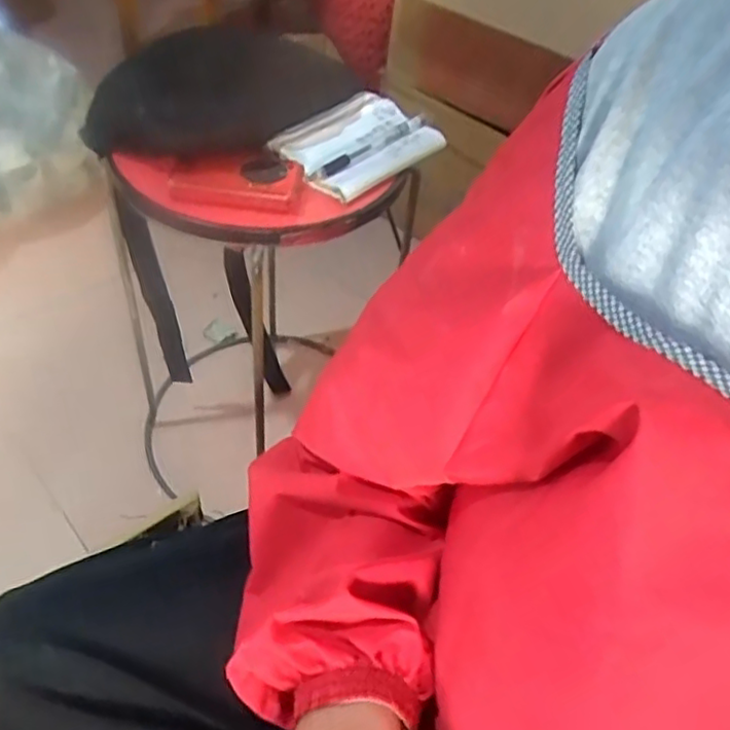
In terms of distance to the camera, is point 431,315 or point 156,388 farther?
point 156,388

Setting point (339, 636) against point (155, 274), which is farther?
point (155, 274)

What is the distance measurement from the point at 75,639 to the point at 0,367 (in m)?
0.794

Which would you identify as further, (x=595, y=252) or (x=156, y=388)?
(x=156, y=388)

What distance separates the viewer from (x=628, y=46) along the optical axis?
268mm

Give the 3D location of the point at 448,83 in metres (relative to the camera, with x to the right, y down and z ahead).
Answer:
(0.149, -0.500, 1.188)

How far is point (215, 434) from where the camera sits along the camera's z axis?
1.031 meters

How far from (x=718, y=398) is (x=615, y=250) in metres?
0.081

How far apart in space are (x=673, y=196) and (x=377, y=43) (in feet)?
4.262

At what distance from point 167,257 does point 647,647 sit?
3.343ft

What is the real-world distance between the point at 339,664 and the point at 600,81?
0.290 metres

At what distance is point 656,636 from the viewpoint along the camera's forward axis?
0.613 ft

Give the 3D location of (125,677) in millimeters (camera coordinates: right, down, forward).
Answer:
(-155, 202, 432)

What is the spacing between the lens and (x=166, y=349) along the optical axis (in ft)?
3.178

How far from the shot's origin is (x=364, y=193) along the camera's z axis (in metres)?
0.599

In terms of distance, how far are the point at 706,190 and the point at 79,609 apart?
0.448 m

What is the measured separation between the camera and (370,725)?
11.80 inches

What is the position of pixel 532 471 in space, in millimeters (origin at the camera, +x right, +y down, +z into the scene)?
(65, 41, 260)

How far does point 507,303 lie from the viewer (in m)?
0.280

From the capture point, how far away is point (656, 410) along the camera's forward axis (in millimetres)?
201

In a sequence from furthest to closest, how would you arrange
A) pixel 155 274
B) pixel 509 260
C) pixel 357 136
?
pixel 155 274, pixel 357 136, pixel 509 260

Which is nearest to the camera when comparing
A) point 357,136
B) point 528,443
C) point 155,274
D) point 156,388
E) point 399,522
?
point 528,443

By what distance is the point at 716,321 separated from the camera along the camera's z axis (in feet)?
0.751
